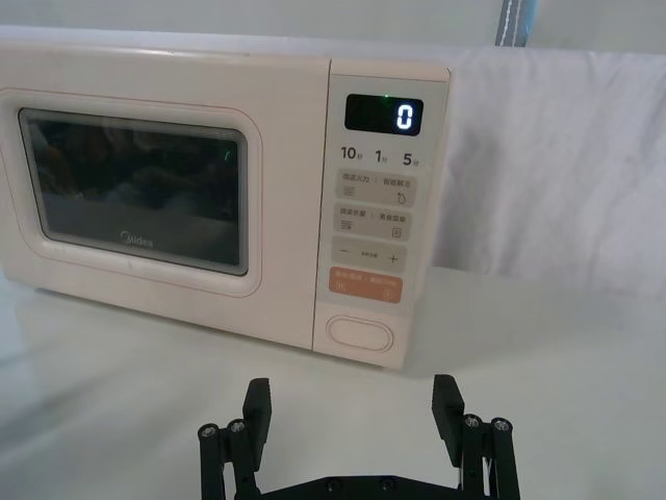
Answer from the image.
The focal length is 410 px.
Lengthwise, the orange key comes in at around 6cm.
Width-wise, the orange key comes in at 2cm.
